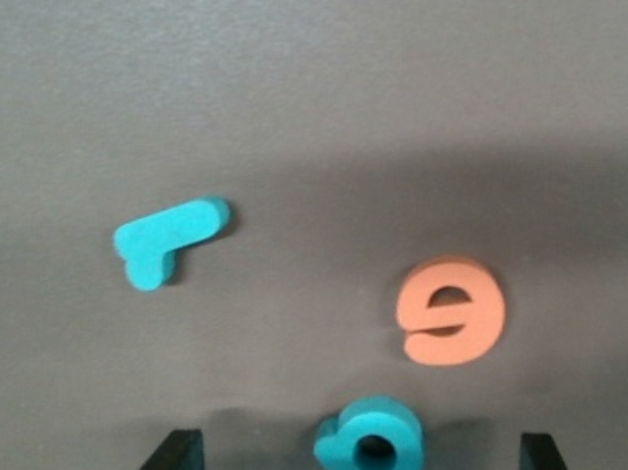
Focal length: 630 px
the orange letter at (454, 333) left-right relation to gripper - Right.
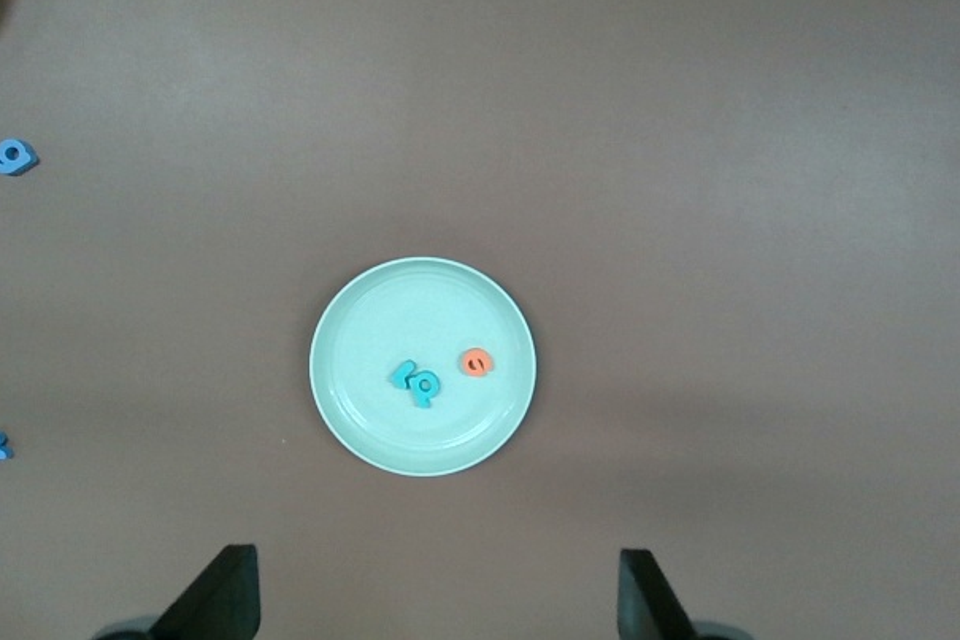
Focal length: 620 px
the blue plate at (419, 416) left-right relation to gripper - Left.
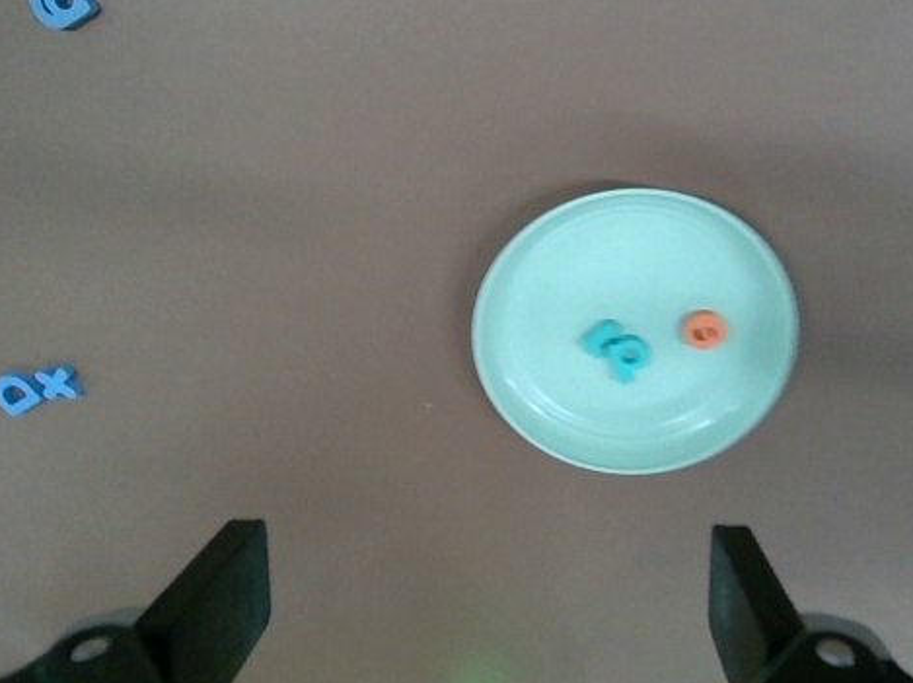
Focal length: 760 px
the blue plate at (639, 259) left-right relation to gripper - Right.
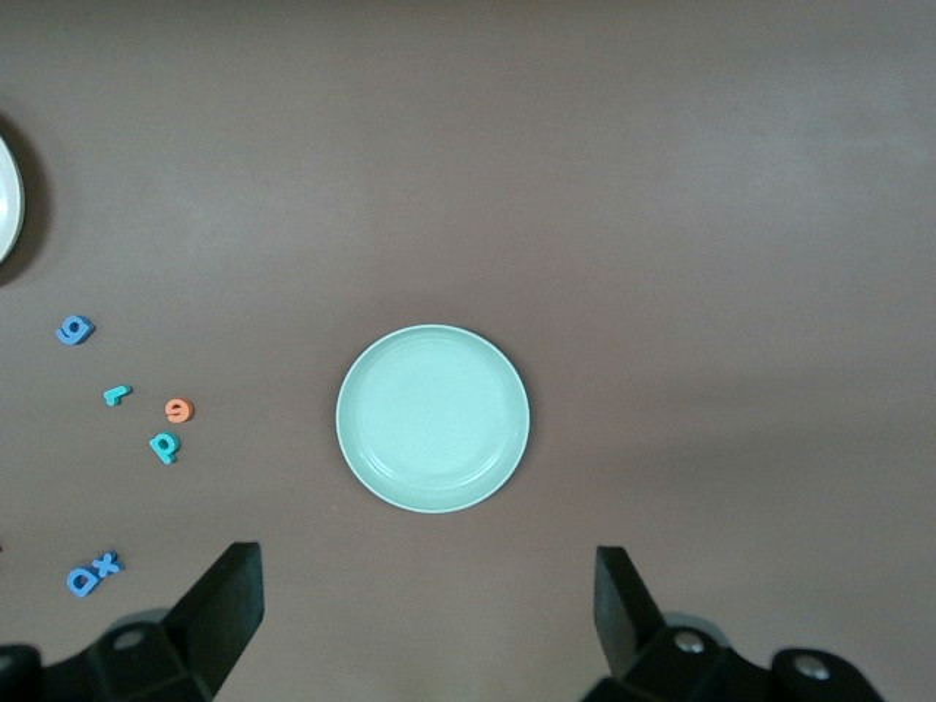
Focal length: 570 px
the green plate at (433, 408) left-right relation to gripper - Left.
